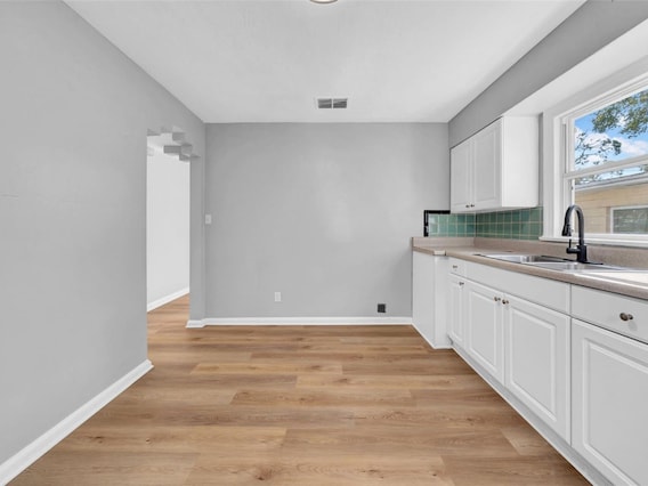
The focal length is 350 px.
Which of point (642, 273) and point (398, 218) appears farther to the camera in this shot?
point (398, 218)

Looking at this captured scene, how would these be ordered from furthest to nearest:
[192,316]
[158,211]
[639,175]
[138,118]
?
1. [158,211]
2. [192,316]
3. [138,118]
4. [639,175]

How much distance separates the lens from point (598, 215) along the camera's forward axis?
241 cm

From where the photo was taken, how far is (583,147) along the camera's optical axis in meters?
2.52

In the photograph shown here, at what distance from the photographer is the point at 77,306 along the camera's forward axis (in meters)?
2.05

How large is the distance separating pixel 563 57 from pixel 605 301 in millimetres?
1532

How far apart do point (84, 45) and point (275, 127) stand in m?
2.12

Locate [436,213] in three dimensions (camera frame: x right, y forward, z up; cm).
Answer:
(131, 406, 34)

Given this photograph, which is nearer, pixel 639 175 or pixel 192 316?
pixel 639 175

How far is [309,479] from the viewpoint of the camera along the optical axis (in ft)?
5.17

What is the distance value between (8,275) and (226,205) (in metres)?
2.54

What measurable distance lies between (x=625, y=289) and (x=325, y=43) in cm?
214

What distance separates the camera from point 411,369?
9.12ft

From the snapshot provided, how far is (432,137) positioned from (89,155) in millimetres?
3373

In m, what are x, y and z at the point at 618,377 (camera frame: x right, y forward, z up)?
(1.12, 1.31, -0.51)

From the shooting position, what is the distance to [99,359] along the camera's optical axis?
2.25m

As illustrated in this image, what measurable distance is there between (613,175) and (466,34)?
132cm

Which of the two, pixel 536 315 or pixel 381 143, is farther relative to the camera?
pixel 381 143

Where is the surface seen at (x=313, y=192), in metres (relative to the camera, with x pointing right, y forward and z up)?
(-0.12, 4.06, 0.59)

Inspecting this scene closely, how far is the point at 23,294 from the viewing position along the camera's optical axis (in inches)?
66.7

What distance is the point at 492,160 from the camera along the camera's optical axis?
3.06 metres

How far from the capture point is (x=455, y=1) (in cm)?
189

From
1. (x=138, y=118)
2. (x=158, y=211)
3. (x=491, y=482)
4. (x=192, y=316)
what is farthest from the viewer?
(x=158, y=211)
